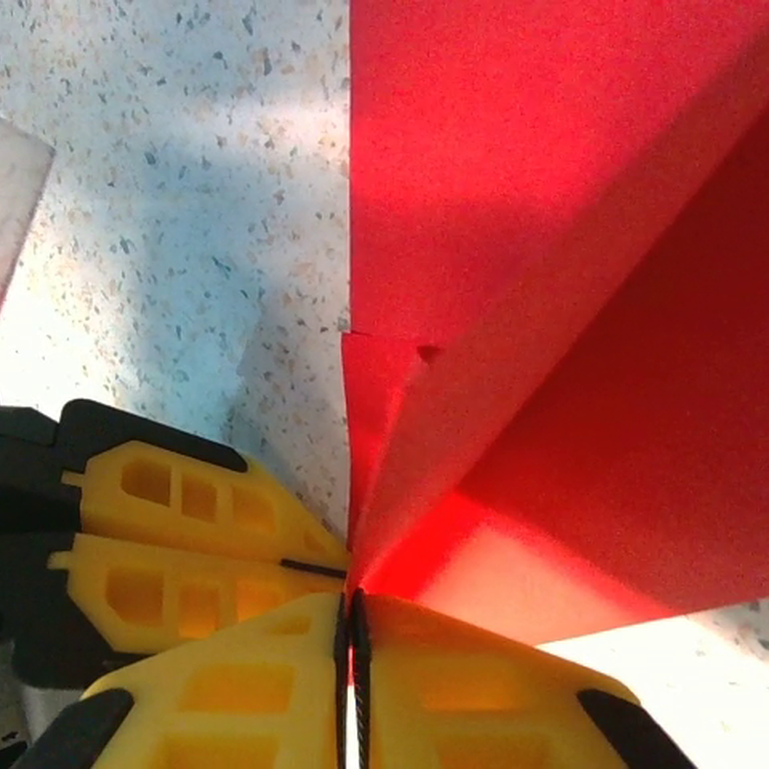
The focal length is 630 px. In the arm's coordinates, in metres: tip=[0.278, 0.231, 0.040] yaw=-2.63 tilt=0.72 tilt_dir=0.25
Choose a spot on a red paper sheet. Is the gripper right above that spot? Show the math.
Red paper sheet: at (596, 321)
Spot straight below the gripper: (450, 548)
Error right in the picture: about 0.022 m
Error up in the picture: about 0.044 m
Picture right, in the arm's axes = (cos(yaw), sin(yaw)) = (cos(-2.63), sin(-2.63)) = (-0.872, -0.490)
Picture up, in the arm's axes = (-sin(yaw), cos(yaw)) = (0.490, -0.872)
Move = error right * picture right + error up * picture up = 0.022 * (-0.872, -0.490) + 0.044 * (0.490, -0.872) = (0.002, -0.049) m
New position = tip + move = (0.278, 0.231) + (0.002, -0.049) = (0.280, 0.182) m
Distance to move = sqrt(0.002^2 + (-0.049)^2) = 0.049 m
Lined up (within 0.02 m)? 0.049 >= 0.02, so no
